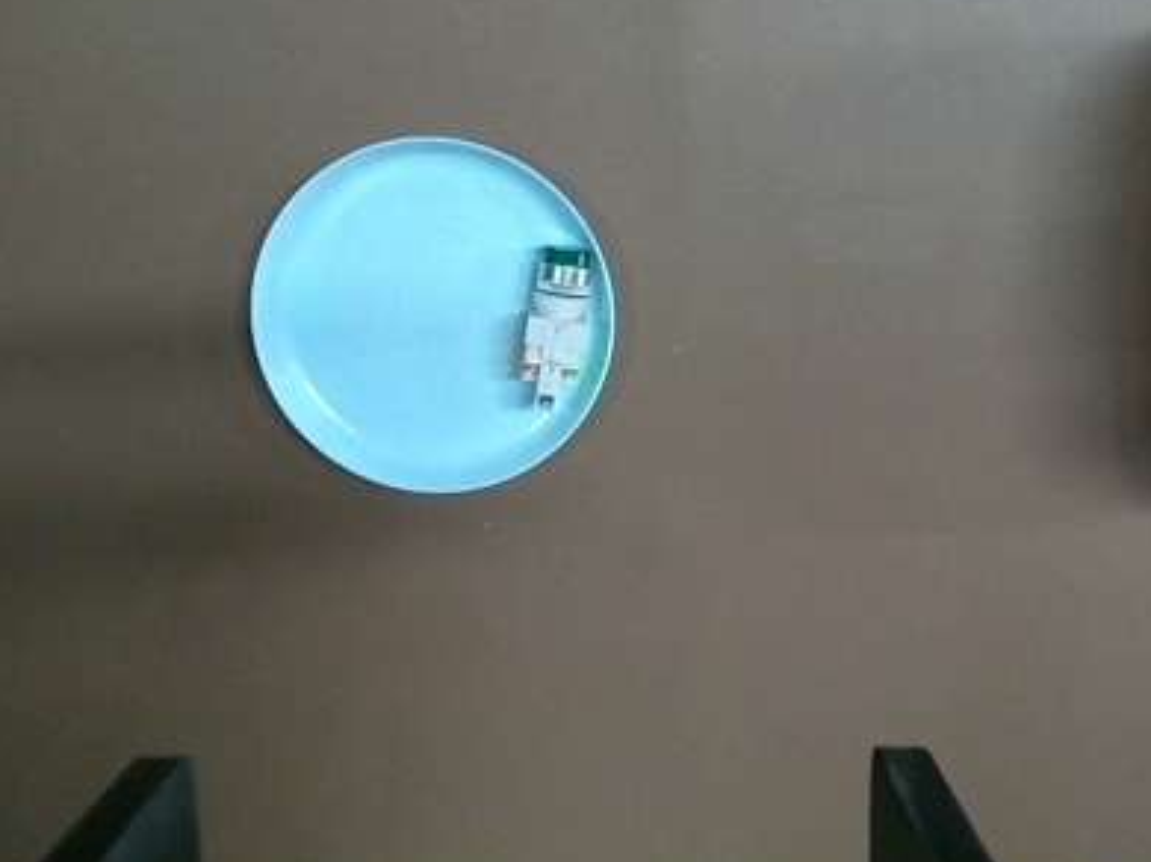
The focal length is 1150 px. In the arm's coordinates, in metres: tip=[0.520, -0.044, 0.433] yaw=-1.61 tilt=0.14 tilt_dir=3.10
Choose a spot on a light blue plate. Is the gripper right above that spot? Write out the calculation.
Light blue plate: at (396, 267)
Going straight down, the gripper lands at: (591, 275)
Error right in the image ≈ -0.101 m
Error up in the image ≈ 0.004 m
Image right, in the arm's axes = (cos(yaw), sin(yaw)) = (cos(-1.61), sin(-1.61)) = (-0.039, -0.999)
Image up, in the arm's axes = (-sin(yaw), cos(yaw)) = (0.999, -0.039)
Move = error right × image right + error up × image up = -0.101 × (-0.039, -0.999) + 0.004 × (0.999, -0.039) = (0.008, 0.101) m
Target = tip + move = (0.520, -0.044) + (0.008, 0.101) = (0.528, 0.057) m
Distance to move = √(0.008² + 0.101²) = 0.101 m
Lined up (within 0.02 m)? 0.101 ≥ 0.02, so no
